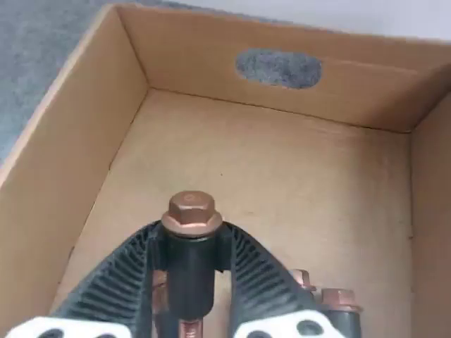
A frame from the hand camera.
Query: Which is closest to the camera between the copper-coloured bolt @ (339, 299) and the cardboard box?
Result: copper-coloured bolt
Query: Is the copper-coloured bolt @ (339, 299)'s width bigger than 3.4 cm? True or false?
Result: False
